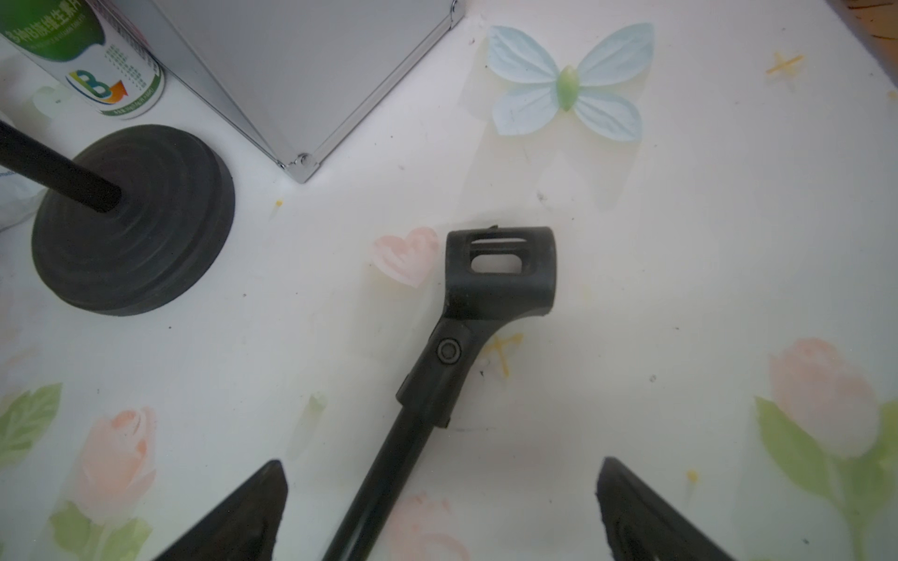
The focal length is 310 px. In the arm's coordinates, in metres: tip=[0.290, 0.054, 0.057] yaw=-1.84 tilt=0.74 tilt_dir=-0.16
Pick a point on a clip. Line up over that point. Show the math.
Clip: pixel (437, 389)
Spot straight below the gripper: (453, 445)
Gap right in the picture ≈ -0.005 m
Gap up in the picture ≈ 0.022 m
Picture right, in the arm's axes = (cos(yaw), sin(yaw)) = (cos(-1.84), sin(-1.84)) = (-0.266, -0.964)
Picture up, in the arm's axes = (-sin(yaw), cos(yaw)) = (0.964, -0.266)
Move = gap right × picture right + gap up × picture up = -0.005 × (-0.266, -0.964) + 0.022 × (0.964, -0.266) = (0.023, -0.001) m
New position = tip + move = (0.290, 0.054) + (0.023, -0.001) = (0.313, 0.053) m
Distance to move = √(0.023² + (-0.001)²) = 0.023 m
Lined up before moving (within 0.02 m)? 0.023 ≥ 0.02, so no
